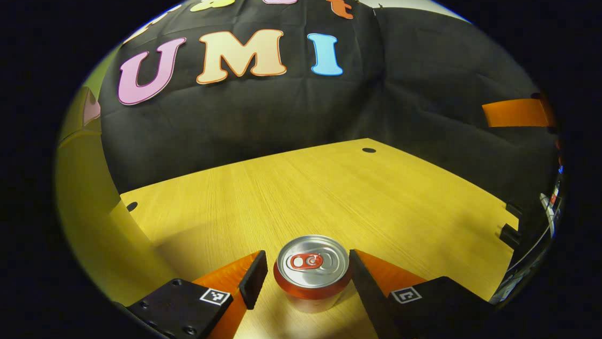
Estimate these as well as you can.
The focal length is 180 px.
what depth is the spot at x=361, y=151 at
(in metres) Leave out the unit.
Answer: 0.561
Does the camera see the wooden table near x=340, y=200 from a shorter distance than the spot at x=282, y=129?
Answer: Yes.
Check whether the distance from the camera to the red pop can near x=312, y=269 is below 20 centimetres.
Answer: Yes.
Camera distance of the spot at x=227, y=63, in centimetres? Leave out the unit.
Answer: 43.9
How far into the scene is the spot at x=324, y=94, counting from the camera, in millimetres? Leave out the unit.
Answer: 595
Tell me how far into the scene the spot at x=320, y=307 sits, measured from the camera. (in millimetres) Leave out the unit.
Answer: 98
